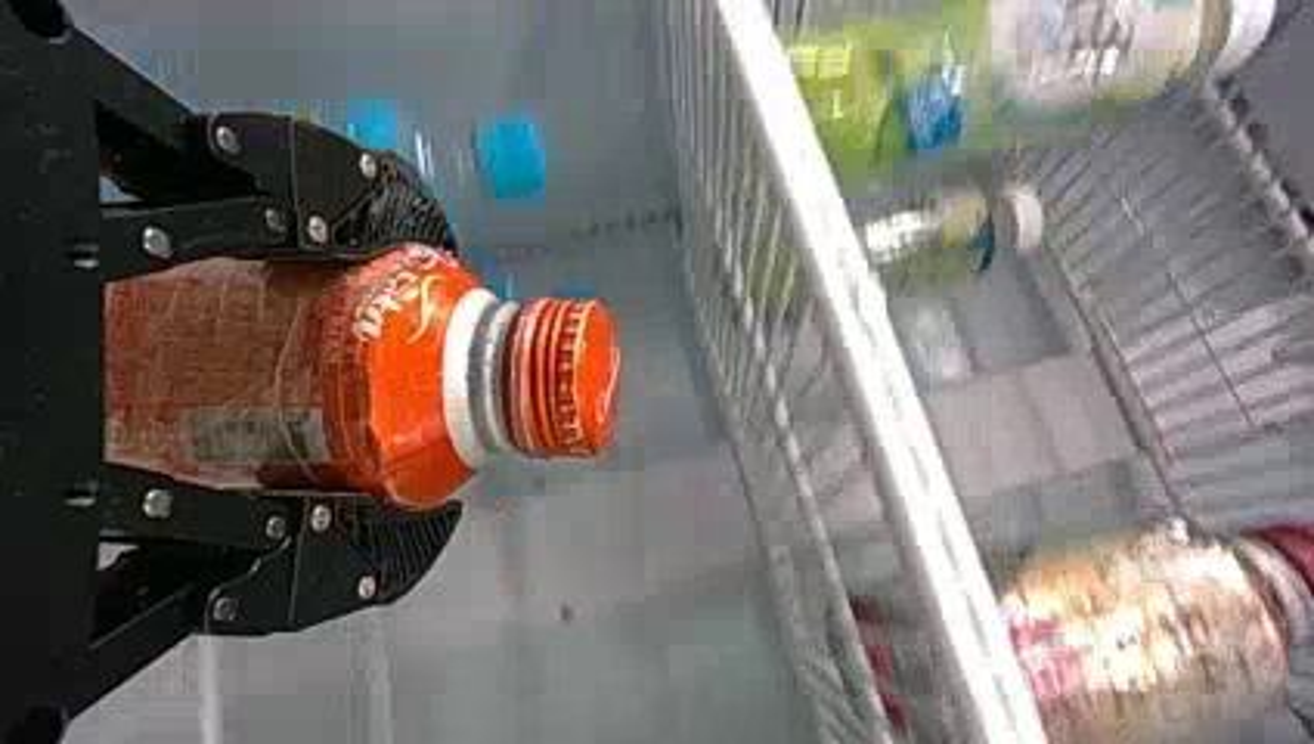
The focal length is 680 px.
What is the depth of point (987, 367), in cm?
51.9
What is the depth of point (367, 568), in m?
0.143
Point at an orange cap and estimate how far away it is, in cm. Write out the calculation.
Position in the image: (562, 361)
Edge pixels: (562, 302), (562, 454)
Apparent size = 454 − 302 = 152 px
Real size ≈ 3.4 cm
Depth = focal length × real size / apparent size = 680 × 3.4 / 152 = 15.2 cm
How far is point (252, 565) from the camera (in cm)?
11.7
